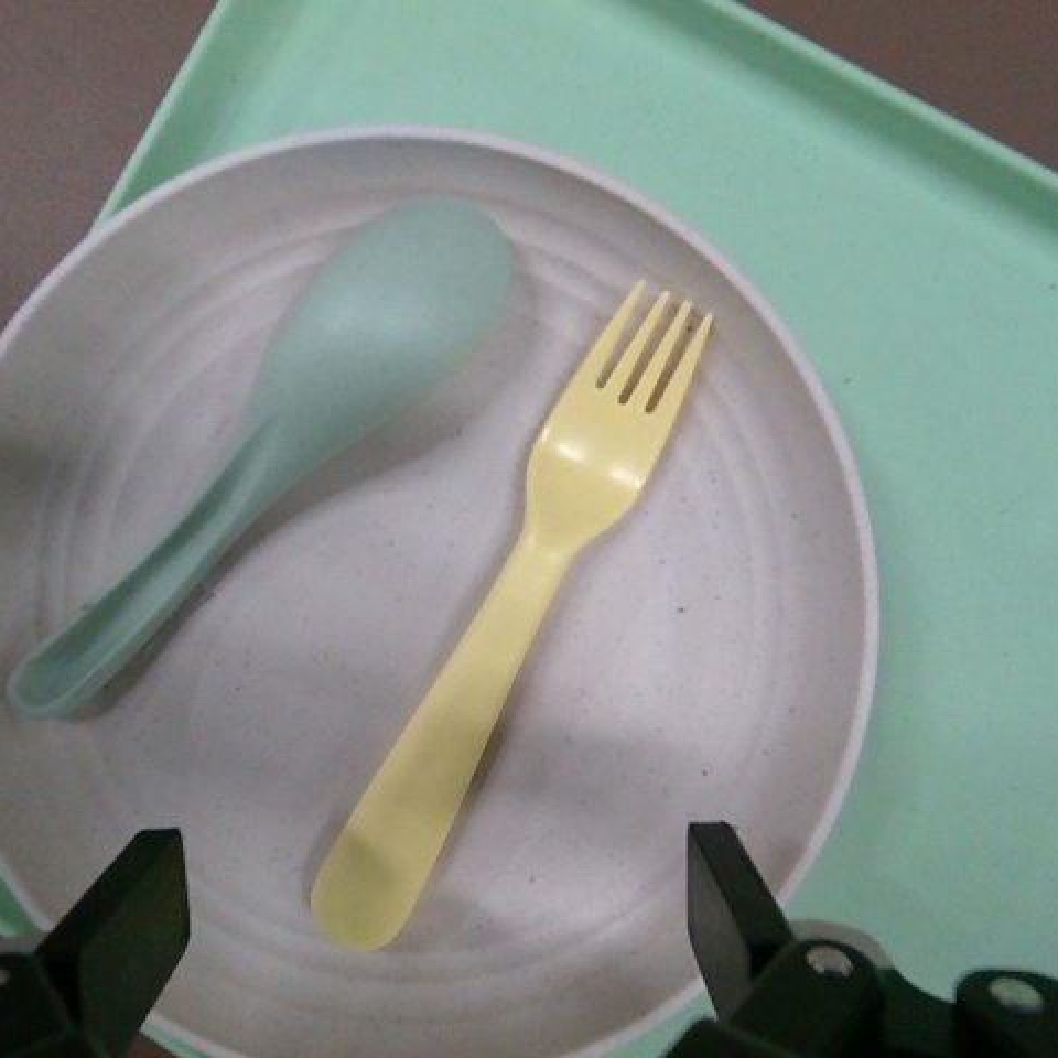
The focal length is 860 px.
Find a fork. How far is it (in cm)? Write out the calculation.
Position in the image: (609, 424)
Edge pixels: (346, 949), (662, 319)
Size in the image = sqrt((662 - 346)**2 + (949 - 319)**2) = 705 px
Real size ~ 15.9 cm
Depth = focal length * real size / size in the image = 860 * 15.9 / 705 = 19.4 cm
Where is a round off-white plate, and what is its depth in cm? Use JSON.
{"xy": [697, 677], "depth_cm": 19.4}
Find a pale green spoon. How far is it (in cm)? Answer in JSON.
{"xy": [408, 298], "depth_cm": 17.4}
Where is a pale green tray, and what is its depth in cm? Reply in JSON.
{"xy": [990, 320], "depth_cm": 19.2}
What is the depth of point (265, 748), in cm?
20.4
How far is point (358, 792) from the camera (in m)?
0.201
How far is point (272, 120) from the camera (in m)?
0.207
